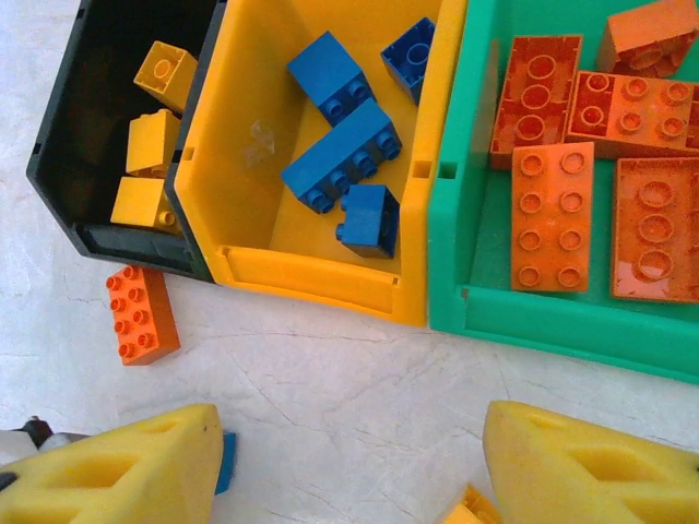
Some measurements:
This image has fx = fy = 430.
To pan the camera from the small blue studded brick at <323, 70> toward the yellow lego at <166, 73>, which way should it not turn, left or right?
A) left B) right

B

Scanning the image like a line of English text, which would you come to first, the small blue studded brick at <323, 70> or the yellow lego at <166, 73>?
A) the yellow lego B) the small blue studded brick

A

